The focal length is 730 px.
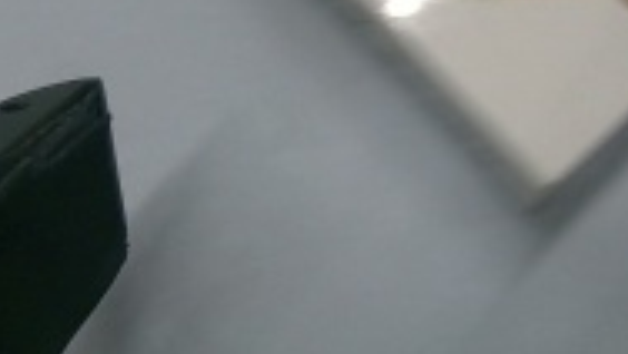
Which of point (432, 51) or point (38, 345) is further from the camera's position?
point (432, 51)

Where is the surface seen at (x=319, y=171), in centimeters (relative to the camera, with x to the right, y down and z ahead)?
(0.1, -0.1, 11.3)

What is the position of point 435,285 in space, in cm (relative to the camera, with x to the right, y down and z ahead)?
(1.8, 1.6, 10.7)

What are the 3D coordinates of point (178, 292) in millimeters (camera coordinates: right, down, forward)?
(-19, 16, 110)

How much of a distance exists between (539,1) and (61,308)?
8.3 centimetres

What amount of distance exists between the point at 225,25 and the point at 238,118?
0.016 metres

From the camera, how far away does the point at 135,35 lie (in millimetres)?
121

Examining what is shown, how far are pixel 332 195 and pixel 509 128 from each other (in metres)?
0.029

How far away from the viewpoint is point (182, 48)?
12.0 centimetres

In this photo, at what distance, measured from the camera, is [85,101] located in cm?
8.5

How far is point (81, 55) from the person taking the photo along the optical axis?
121mm

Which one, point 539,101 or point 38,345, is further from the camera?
point 539,101

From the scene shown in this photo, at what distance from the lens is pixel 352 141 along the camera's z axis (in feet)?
0.374

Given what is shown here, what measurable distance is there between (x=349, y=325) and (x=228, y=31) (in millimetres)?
51

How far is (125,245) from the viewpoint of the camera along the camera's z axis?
9.7 cm

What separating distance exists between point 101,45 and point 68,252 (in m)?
0.049

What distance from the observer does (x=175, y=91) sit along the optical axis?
118mm

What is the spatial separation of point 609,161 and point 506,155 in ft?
0.055

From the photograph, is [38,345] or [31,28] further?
[31,28]

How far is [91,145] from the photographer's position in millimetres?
86

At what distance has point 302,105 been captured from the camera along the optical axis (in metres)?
0.116
